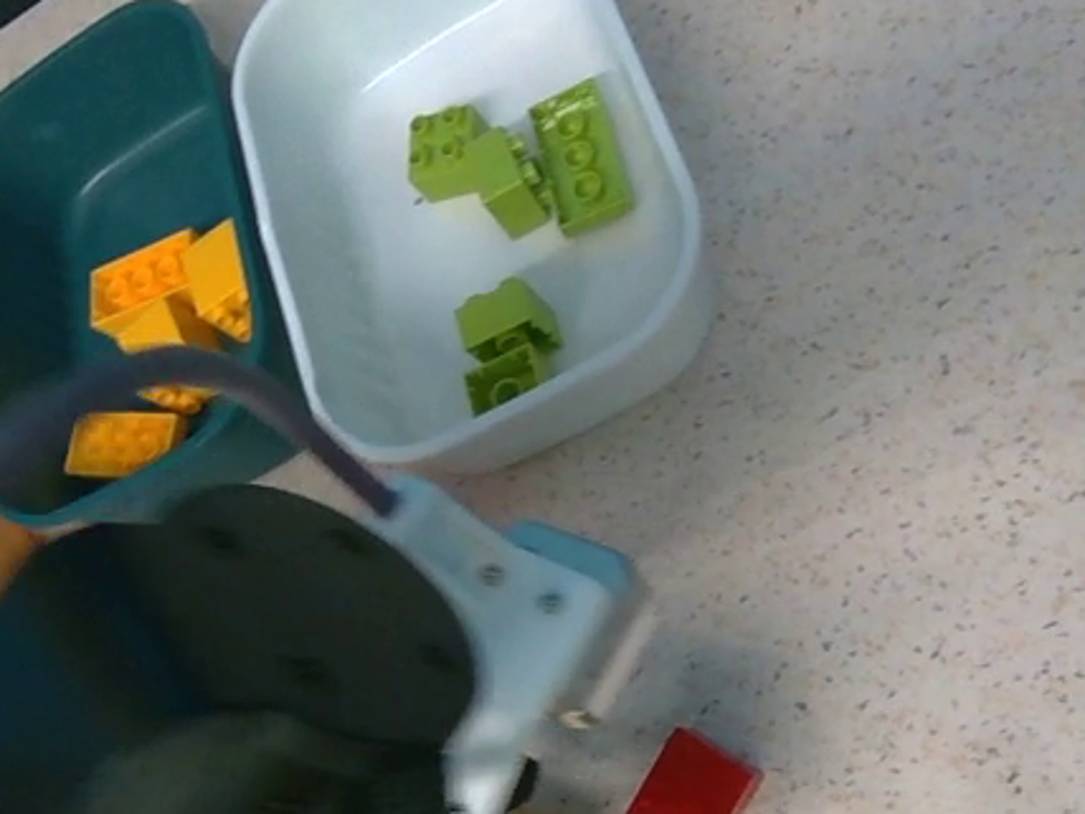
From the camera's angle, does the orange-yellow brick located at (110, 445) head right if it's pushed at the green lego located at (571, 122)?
yes

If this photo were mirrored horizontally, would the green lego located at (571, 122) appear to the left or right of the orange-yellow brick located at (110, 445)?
left

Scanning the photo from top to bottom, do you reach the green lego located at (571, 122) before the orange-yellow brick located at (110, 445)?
yes

